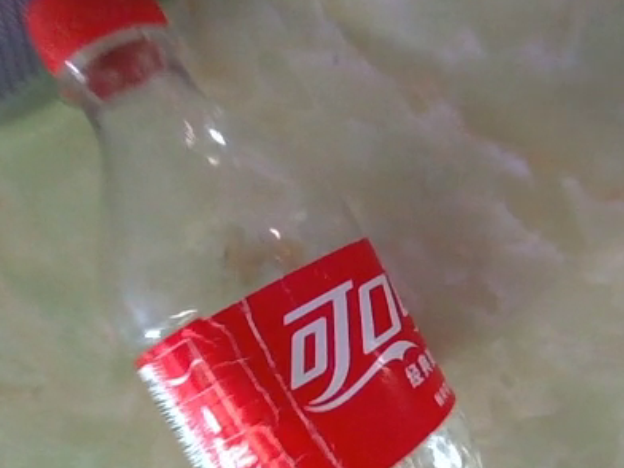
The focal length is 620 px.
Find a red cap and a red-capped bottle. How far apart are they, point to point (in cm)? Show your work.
Red cap: at (99, 0), depth ~ 13.9 cm
Red-capped bottle: at (296, 382), depth ~ 12.6 cm
Gap across the image ~ 9.7 cm
Depth gap = 13.9 - 12.6 = 1.3 cm
Total distance = sqrt(gap across the image**2 + depth gap**2) = sqrt(9.7**2 + 1.3**2) = 9.8 cm
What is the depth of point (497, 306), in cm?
18.2
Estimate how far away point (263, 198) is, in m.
0.18
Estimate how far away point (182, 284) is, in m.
0.13
